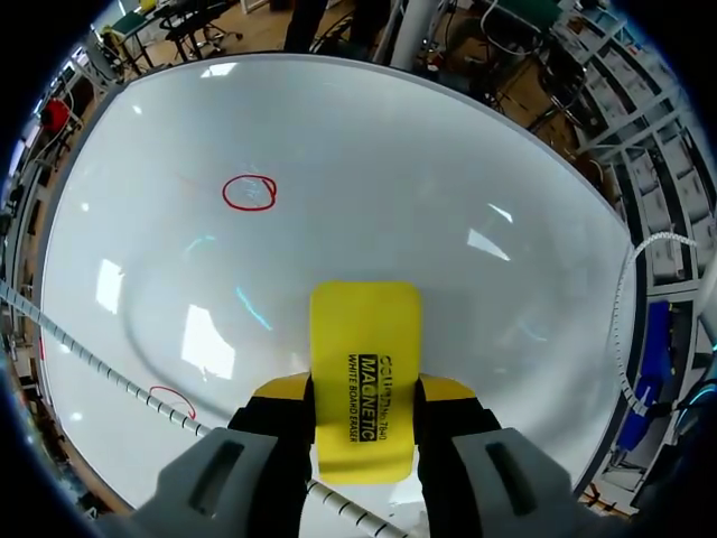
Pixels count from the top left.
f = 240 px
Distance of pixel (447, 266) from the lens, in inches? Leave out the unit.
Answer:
5.4
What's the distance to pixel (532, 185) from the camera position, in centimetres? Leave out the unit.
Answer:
15.7
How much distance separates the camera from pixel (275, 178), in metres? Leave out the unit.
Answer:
0.130
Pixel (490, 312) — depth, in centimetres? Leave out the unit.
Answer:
13.7
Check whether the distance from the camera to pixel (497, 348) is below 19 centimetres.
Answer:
Yep
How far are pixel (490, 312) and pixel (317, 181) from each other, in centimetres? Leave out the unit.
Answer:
13.7
